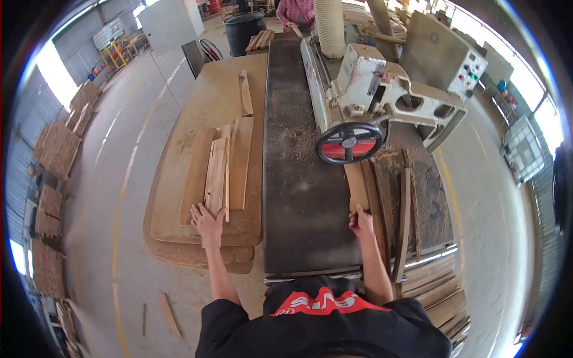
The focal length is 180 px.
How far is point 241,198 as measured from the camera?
69.8 cm

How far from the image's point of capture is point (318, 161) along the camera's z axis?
75.3cm

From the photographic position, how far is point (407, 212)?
59.4 cm

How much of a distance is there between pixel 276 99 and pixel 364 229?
2.514ft

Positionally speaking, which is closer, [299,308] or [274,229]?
[299,308]

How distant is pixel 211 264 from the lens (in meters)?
0.476

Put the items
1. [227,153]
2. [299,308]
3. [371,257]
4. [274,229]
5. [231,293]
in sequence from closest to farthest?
1. [299,308]
2. [231,293]
3. [371,257]
4. [274,229]
5. [227,153]

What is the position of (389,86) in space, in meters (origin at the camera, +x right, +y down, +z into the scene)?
(0.362, -0.356, 0.501)

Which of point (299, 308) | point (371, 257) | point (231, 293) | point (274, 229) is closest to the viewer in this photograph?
point (299, 308)

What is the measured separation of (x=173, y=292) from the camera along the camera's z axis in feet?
3.876

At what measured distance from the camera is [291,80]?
37.06 inches

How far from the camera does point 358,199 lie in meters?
0.648

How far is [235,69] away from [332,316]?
141.9 cm

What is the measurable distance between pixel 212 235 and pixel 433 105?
1.043 m

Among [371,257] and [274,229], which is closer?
[371,257]

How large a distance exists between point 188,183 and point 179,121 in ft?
1.608

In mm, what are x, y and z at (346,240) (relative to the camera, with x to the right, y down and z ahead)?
(220, 193, 624)

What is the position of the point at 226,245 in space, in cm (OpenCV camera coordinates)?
(-22.7, 21.9, 64.4)

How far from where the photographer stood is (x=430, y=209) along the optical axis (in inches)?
24.90

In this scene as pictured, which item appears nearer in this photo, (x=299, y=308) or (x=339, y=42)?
(x=299, y=308)

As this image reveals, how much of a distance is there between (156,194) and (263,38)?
5.404 ft

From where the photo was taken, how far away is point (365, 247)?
0.505 m

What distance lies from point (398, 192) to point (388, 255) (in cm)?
27.5
